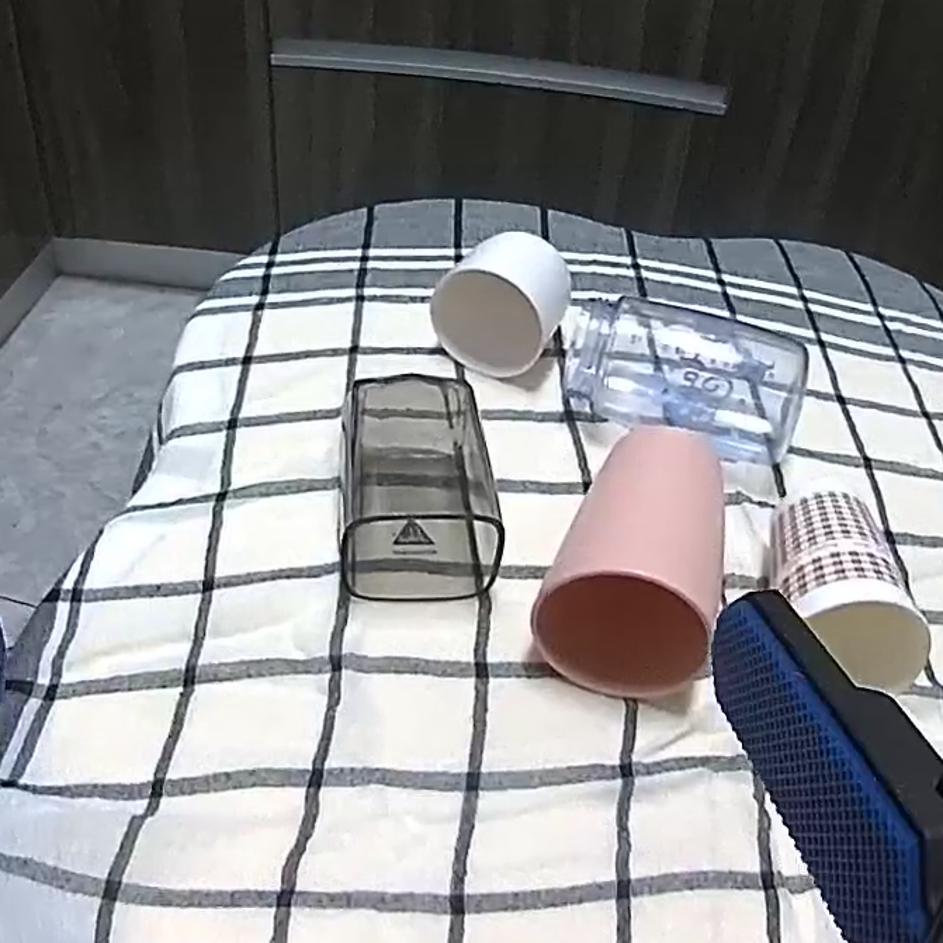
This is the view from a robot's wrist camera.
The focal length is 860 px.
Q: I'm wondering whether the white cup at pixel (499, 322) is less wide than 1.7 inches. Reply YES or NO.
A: NO.
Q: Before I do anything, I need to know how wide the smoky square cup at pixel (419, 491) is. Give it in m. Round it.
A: Approximately 0.07 meters.
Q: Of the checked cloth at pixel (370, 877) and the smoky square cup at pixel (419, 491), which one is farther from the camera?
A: The smoky square cup.
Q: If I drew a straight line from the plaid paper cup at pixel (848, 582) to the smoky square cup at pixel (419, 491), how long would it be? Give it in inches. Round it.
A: Approximately 8 inches.
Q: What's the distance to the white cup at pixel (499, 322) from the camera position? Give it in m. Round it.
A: Approximately 0.47 meters.
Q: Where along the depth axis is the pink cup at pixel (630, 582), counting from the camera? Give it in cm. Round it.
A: Approximately 32 centimeters.
